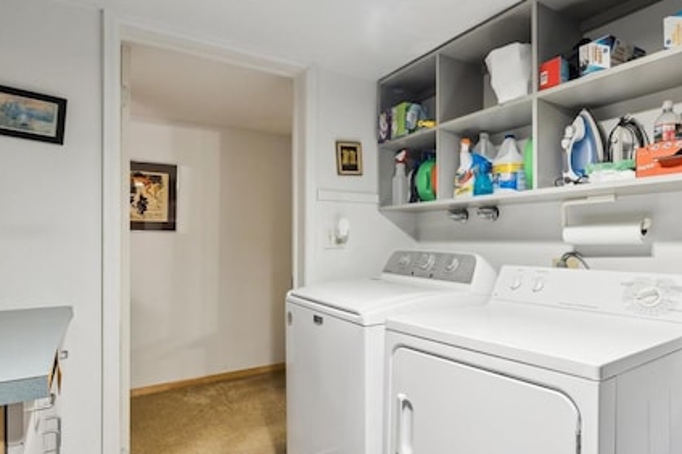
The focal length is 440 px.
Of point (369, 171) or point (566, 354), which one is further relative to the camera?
point (369, 171)

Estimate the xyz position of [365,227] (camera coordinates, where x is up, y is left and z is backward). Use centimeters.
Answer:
(-1, -16, -252)

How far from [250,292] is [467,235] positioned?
2447 mm

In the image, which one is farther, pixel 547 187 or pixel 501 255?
pixel 501 255

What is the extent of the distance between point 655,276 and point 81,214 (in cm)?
212

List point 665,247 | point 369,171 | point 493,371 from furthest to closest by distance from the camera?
point 369,171 > point 665,247 > point 493,371

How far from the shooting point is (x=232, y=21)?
6.62 ft

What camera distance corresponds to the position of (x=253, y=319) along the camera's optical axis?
4.13 m

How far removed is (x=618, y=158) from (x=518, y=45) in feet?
1.94

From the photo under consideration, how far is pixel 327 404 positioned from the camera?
67.9 inches

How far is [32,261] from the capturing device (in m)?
1.85

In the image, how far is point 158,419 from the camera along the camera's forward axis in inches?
124

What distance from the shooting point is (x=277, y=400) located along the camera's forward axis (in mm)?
3445

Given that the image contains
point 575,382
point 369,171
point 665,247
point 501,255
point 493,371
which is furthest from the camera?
point 369,171

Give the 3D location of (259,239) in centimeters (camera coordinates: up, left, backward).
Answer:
(-12, 72, -418)

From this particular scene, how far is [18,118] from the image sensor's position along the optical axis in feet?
6.04

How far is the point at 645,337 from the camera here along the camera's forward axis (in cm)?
105

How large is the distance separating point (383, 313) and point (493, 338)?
19.9 inches

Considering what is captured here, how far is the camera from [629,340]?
3.36 feet

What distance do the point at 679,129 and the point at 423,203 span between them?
111cm

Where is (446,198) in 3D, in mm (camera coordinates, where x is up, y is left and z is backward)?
(132, -516, -2057)

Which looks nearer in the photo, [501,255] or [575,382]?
[575,382]

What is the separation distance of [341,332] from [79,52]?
1535 mm
